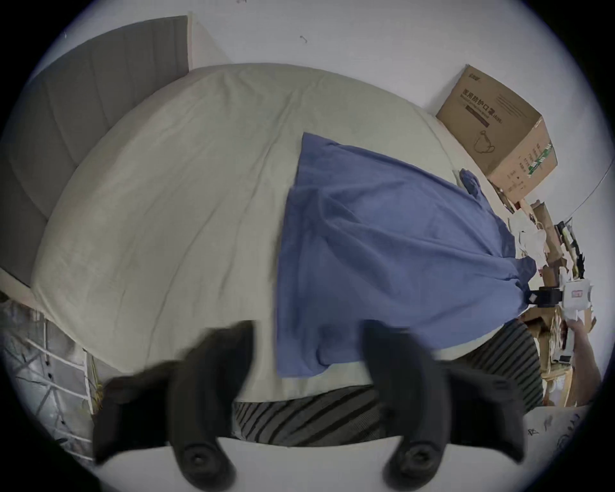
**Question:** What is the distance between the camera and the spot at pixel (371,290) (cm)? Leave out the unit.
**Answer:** 19.0

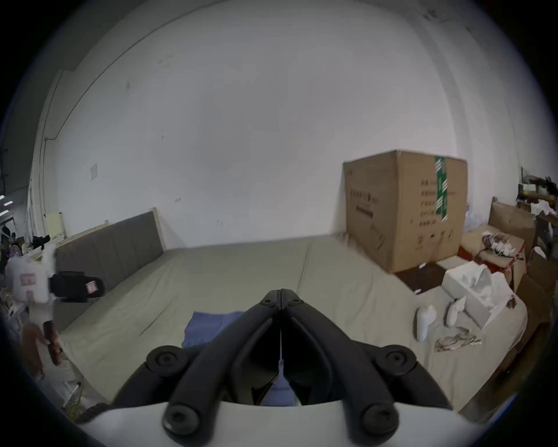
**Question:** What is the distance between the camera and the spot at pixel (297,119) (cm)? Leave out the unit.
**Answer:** 98.1

